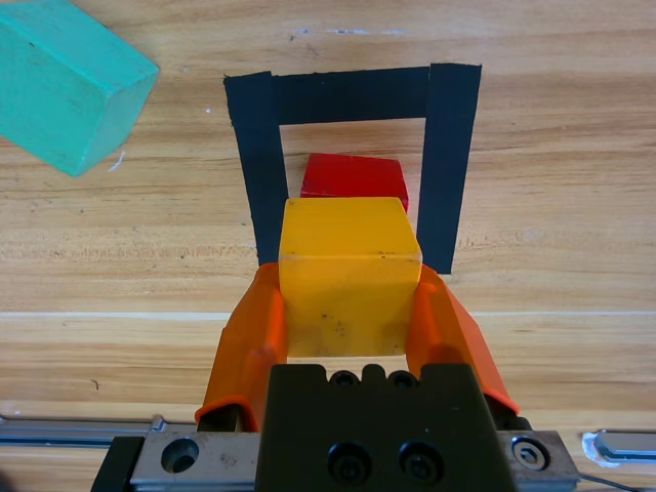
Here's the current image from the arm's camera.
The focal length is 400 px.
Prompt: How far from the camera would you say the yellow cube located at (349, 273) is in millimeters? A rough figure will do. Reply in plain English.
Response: The yellow cube located at (349, 273) sits about 117 mm away.

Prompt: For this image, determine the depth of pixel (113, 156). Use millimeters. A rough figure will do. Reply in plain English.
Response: About 185 mm.

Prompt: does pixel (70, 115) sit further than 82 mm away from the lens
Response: yes

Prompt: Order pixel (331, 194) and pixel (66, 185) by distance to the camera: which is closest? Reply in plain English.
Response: Pixel (331, 194) is nearer the lens.

